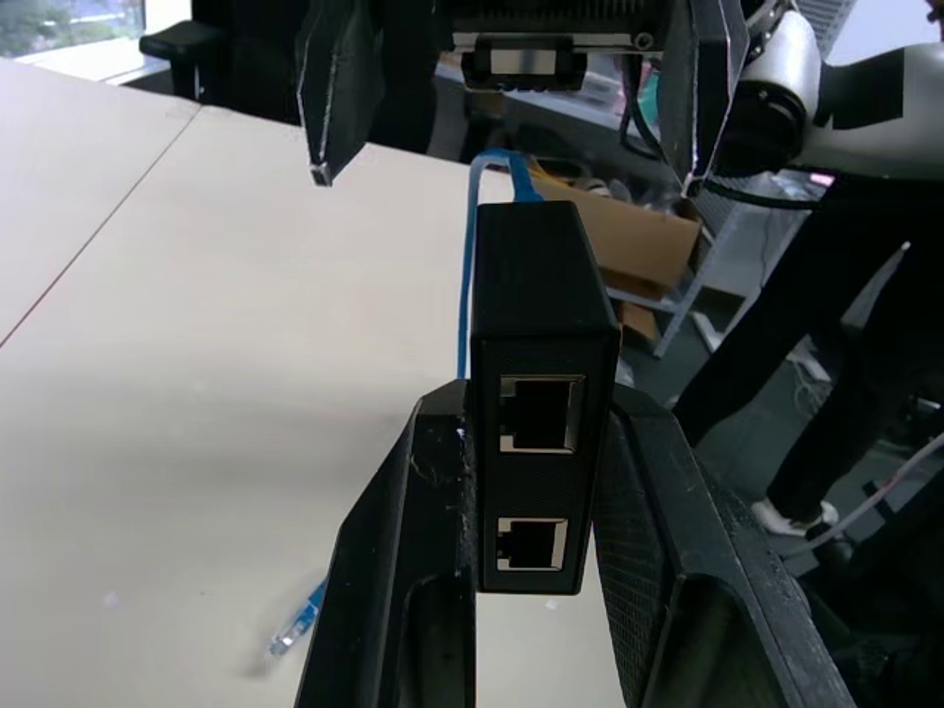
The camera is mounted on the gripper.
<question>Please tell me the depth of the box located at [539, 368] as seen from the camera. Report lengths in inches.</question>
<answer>Approximately 3.1 in.</answer>
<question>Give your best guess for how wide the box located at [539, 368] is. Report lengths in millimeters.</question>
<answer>Approximately 19 mm.</answer>
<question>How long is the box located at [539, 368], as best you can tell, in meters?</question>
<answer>Approximately 0.070 m.</answer>
